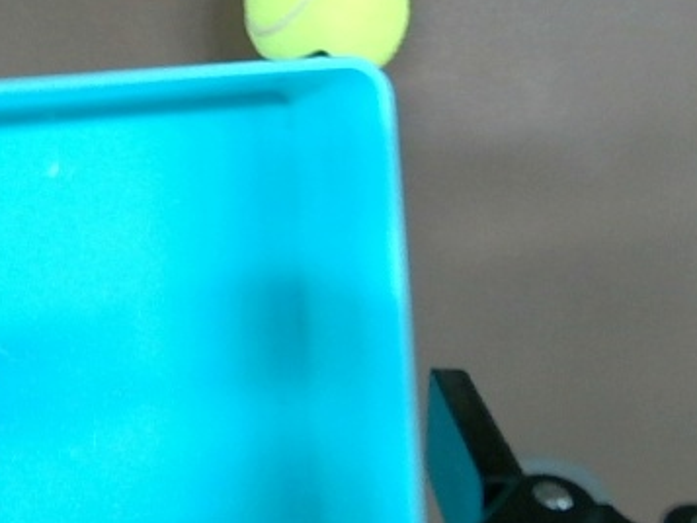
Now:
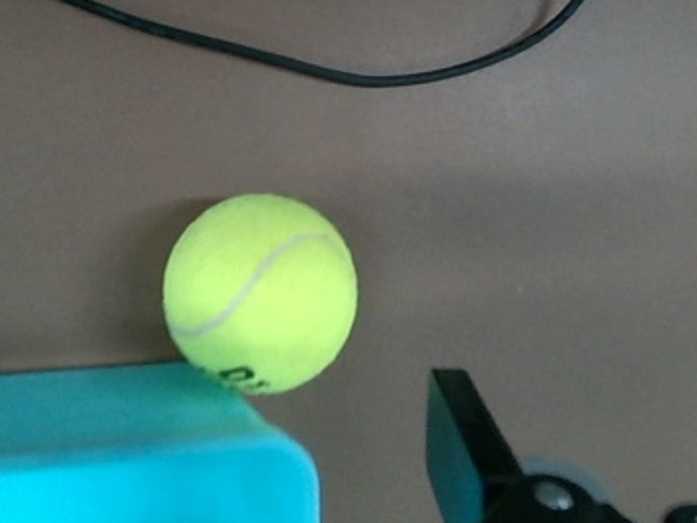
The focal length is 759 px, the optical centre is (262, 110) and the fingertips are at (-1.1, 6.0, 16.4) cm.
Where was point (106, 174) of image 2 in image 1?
out of view
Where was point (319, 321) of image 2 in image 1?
[381, 9]
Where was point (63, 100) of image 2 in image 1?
out of view
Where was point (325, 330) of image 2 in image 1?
[386, 20]
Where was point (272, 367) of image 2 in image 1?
[344, 48]
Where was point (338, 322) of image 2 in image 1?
[396, 17]
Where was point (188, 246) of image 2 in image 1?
out of view
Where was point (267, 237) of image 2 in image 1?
out of view
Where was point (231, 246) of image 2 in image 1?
out of view
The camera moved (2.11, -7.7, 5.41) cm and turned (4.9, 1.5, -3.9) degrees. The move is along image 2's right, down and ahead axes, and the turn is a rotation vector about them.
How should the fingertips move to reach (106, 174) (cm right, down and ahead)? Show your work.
Match in image 1: out of view, so can't triangulate
Estimated depth ≈ 28.3 cm
Right of the camera = (x − centre x) × depth ÷ focal length = (106 − 262) × 28.3 ÷ 759 = -5.8 cm
Down from the camera = (y − centre y) × depth ÷ focal length = (174 − 110) × 28.3 ÷ 759 = 2.4 cm
Offset = (right, down, depth) − fingertips = (-5.8, 2.4, 28.3) − (-1.1, 6.0, 16.4) = (-4.7, -3.6, 11.9) cm
Would the fingertips close on that exact spot? no
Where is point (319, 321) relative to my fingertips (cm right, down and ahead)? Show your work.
Match in image 1: (381, 9)
Lens distortion: small
With the camera's turn undone = (381, 9) rotated by (-4.9, -1.5, 3.9) degrees = (364, 82)
Shift in y = 82 − 321 = -239 px
Pixels from centre = 82 − 110 = -28 px
Depth = (focal length × move down − pixels from centre × move ahead) ÷ shift = (759 × (-7.7) − (-28) × 5.41) ÷ (-239) = (-5844.3 − (-151.48)) ÷ (-239) = -5692.82 ÷ (-239) = 23.8 cm
Right of the camera = (x − centre x) × depth ÷ focal length = (319 − 262) × 23.8 ÷ 759 = 1.8 cm
Down from the camera = (y − centre y) × depth ÷ focal length = (321 − 110) × 23.8 ÷ 759 = 6.6 cm
Offset = (right, down, depth) − fingertips = (1.8, 6.6, 23.8) − (-1.1, 6.0, 16.4) = (2.9, 0.6, 7.4) cm
Would the fingertips close on that exact spot? no
